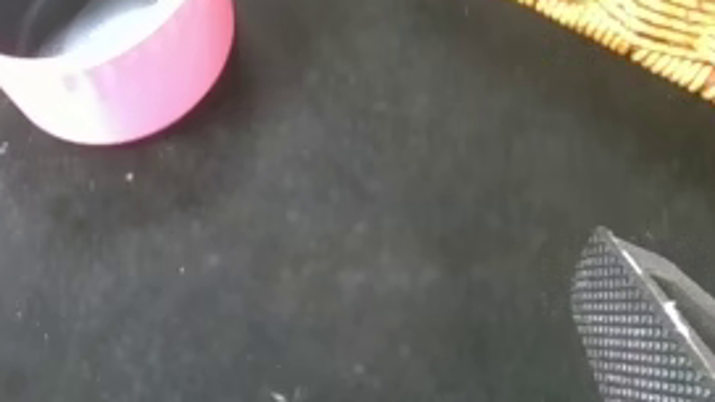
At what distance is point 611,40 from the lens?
0.28 m

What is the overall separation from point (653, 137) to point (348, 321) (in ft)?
0.33

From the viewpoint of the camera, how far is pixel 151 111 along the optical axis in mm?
263

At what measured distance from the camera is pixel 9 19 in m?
0.28

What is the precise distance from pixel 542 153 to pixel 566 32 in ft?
0.13

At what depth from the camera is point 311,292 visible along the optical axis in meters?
0.25

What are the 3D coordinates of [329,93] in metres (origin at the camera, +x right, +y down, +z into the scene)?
(-0.010, -0.034, 0.279)

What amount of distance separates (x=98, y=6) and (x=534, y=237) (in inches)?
6.57

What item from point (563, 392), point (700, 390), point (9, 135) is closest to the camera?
point (700, 390)

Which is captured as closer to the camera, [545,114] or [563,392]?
[563,392]

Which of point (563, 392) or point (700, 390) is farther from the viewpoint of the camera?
point (563, 392)

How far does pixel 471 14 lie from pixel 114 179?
125mm

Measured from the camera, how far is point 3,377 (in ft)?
0.82

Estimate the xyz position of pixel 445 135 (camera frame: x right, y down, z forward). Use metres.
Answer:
(0.025, -0.019, 0.270)

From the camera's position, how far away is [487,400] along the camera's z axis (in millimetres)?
239

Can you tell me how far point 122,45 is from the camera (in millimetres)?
231

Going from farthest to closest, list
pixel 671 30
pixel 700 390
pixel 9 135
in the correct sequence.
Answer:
1. pixel 9 135
2. pixel 671 30
3. pixel 700 390

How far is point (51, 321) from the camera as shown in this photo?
0.26 m

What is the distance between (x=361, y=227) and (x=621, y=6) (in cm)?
9.4

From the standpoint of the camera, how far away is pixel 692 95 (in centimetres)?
26.9

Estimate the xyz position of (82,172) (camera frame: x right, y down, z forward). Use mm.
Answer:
(-91, -10, 275)

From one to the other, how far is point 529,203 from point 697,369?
160 mm

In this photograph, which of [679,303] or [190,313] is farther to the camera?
[190,313]
